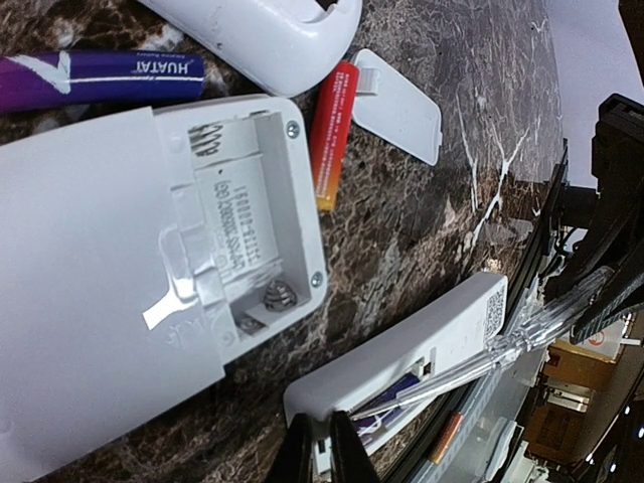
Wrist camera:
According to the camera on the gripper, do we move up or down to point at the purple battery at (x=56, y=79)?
up

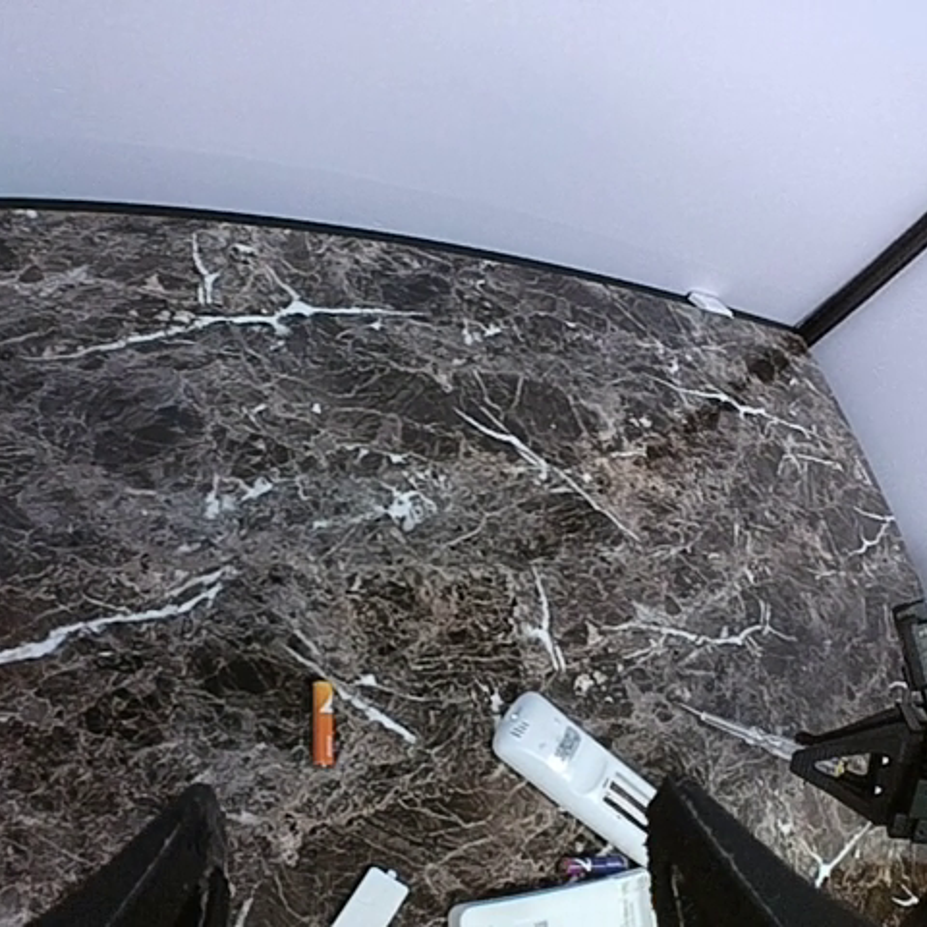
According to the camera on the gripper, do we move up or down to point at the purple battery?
down

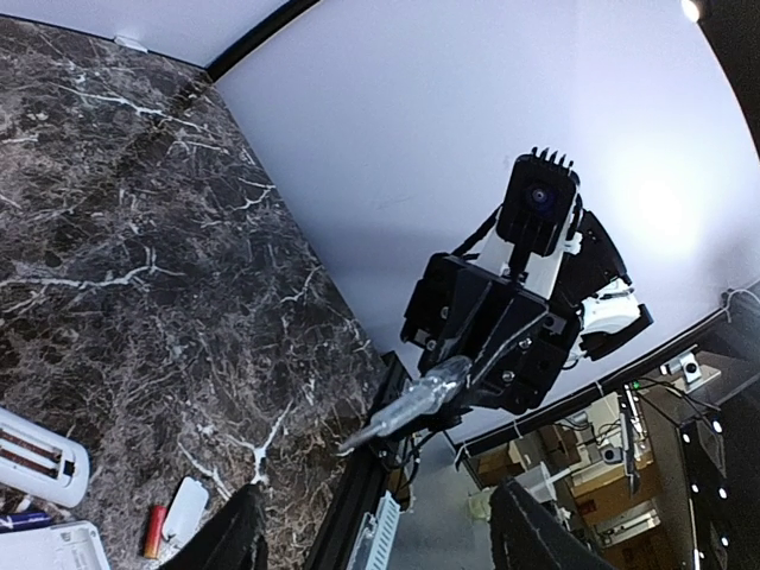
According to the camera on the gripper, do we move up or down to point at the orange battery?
down

